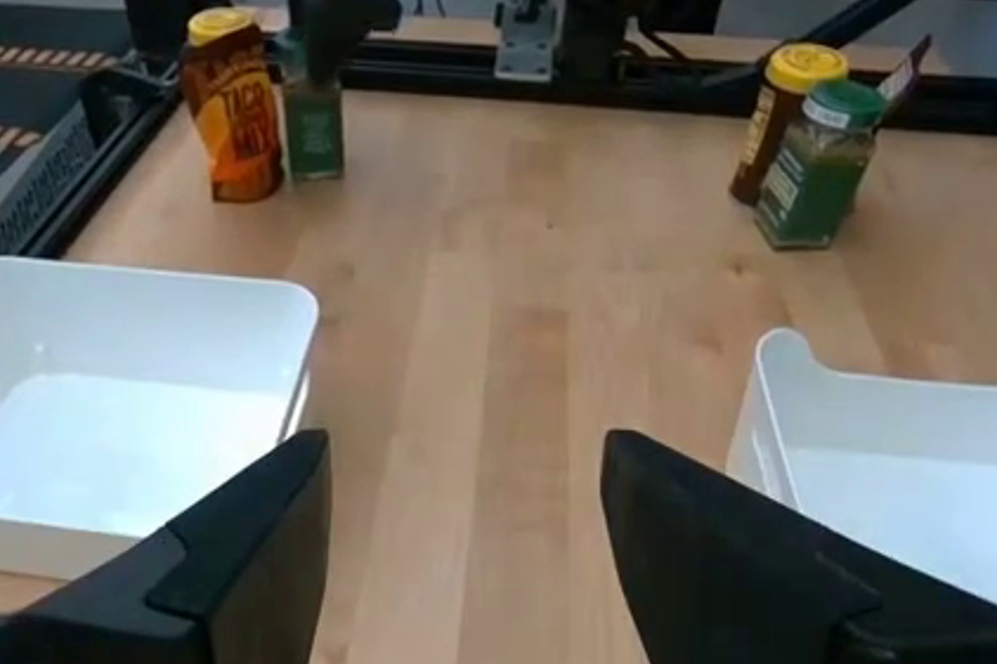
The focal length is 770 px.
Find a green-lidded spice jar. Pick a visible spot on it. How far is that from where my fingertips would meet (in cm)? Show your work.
Where the fingertips would meet: at (469, 475), depth ≈ 11.0 cm
Green-lidded spice jar: at (813, 176), depth ≈ 48.8 cm
Ahead = object depth - fingertip depth = 48.8 - 11.0 = 37.8 cm
Right of the fingertips ≈ 25.6 cm
Down from the fingertips ≈ -12.5 cm
Distance = √(ahead² + right² + down²) = √(37.8² + 25.6² + (-12.5)²) = 47.3 cm
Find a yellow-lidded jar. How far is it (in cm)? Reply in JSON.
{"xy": [804, 64], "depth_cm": 50.0}
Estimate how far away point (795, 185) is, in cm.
49.9
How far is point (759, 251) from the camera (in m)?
0.530
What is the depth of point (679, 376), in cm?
44.7
